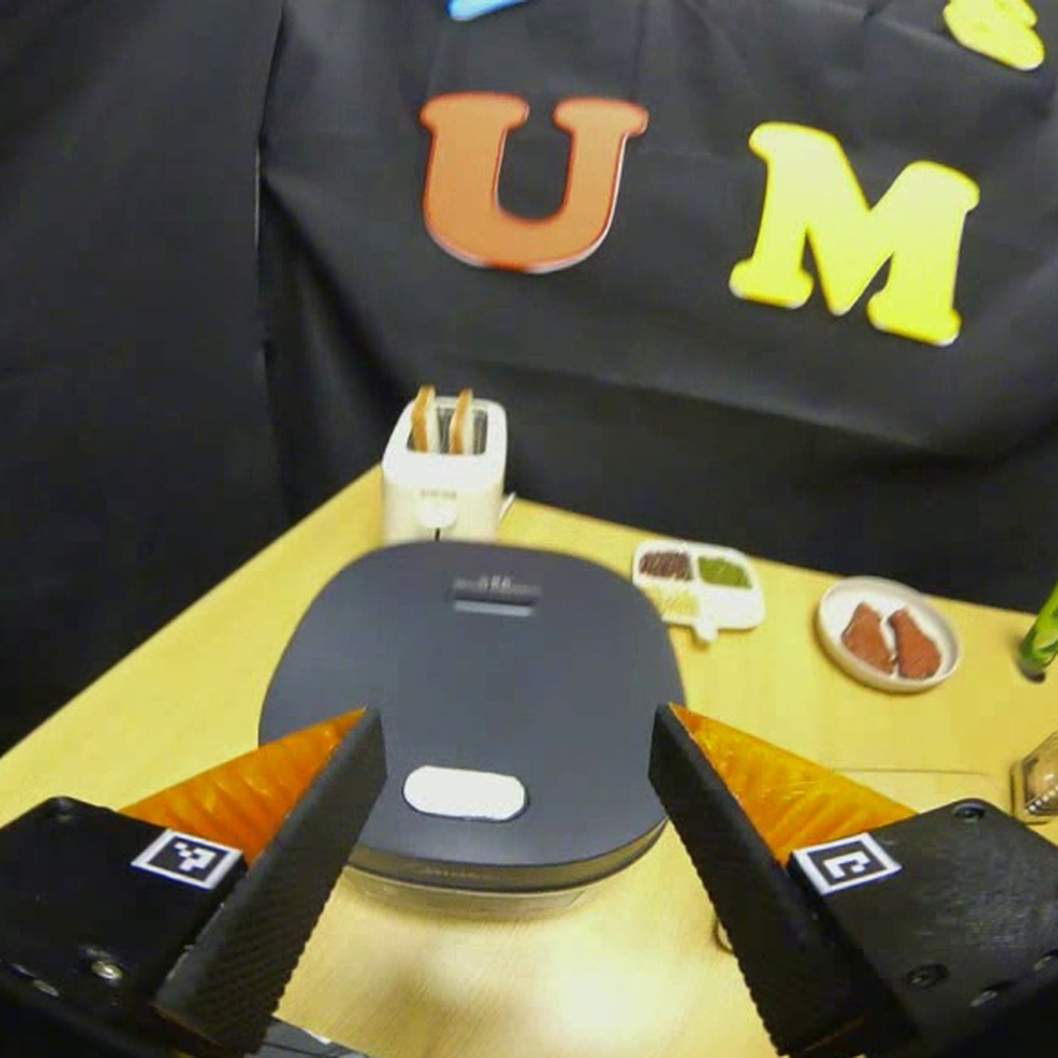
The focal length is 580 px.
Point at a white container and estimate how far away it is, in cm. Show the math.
Location: (442, 489)
Edge pixels: (382, 471), (504, 471)
Apparent size = 504 − 382 = 122 px
Actual size ≈ 11.6 cm
Distance = focal length × actual size / apparent size = 580 × 11.6 / 122 = 55.1 cm
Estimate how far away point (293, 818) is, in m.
0.083
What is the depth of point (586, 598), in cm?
31.8
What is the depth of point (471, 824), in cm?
17.6
